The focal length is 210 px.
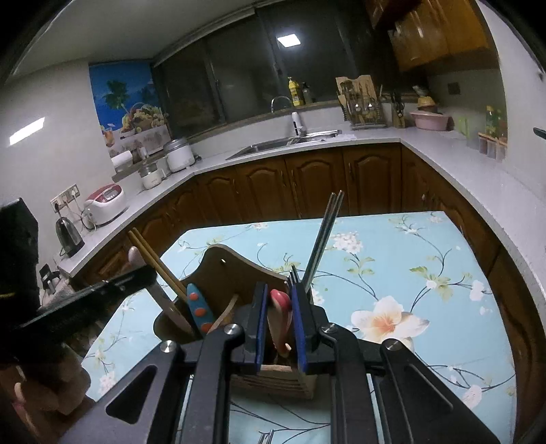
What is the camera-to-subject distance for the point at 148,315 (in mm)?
366

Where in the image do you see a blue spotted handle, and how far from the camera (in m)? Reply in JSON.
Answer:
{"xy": [198, 307], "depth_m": 0.198}

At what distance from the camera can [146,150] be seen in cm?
168.0

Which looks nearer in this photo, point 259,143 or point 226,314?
point 226,314

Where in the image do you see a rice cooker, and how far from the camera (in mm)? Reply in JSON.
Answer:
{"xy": [104, 202], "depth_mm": 925}

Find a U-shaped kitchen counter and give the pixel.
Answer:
[461, 161]

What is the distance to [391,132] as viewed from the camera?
1.109 m

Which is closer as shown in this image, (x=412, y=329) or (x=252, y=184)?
(x=412, y=329)

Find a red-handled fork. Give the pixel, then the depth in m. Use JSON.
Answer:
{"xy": [280, 307], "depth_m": 0.115}

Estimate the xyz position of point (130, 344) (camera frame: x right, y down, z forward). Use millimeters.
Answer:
(-294, 222, 301)

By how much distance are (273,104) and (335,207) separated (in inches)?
74.74

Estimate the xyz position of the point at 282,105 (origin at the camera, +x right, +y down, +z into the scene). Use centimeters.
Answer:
(4.7, -115.7, 163.7)

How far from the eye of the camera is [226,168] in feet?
4.473

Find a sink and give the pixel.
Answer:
[283, 143]

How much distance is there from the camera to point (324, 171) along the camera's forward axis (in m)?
1.210

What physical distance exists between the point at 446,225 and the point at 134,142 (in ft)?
7.464

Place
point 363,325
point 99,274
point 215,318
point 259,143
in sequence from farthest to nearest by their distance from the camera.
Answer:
point 259,143
point 99,274
point 363,325
point 215,318

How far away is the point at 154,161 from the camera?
156.2 cm

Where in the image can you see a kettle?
(68, 236)

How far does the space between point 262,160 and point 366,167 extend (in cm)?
64.3

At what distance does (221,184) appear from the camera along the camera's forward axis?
144.7 centimetres

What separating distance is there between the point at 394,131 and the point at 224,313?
1.465 metres

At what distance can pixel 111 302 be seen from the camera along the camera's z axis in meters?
0.104
